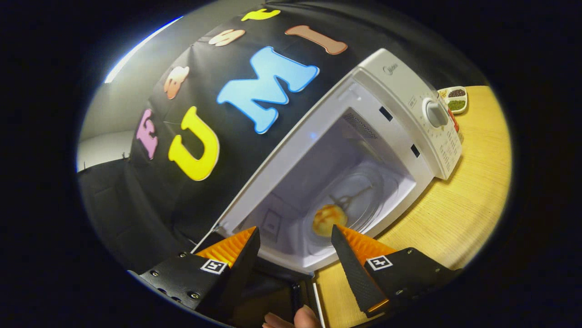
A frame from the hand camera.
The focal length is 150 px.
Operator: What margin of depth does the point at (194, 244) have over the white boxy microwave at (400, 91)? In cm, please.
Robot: 53.5cm
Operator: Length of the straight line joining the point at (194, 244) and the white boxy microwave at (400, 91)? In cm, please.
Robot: 112.5cm
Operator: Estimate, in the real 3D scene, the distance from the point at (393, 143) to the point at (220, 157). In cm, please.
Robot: 57.9cm
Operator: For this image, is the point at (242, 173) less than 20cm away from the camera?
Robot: no
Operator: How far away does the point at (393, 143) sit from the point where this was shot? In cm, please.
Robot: 16.6cm
